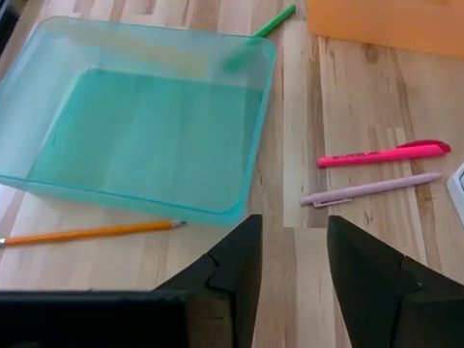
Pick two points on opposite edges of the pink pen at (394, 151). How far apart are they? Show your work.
Physical span ≈ 13.7 cm
Edge pixels: (318, 160), (449, 146)
Span in the image = √((449 - 318)² + (160 - 146)²) = 132 px
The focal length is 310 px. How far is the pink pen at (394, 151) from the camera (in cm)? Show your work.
Distance = focal length · physical span / span in the image = 310 · 13.7 / 132 = 32.2 cm
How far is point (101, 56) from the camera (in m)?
0.375
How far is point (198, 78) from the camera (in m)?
0.373
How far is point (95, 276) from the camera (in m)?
0.286
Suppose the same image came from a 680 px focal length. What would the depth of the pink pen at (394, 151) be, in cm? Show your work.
Distance = focal length · physical span / span in the image = 680 · 13.7 / 132 = 70.6 cm
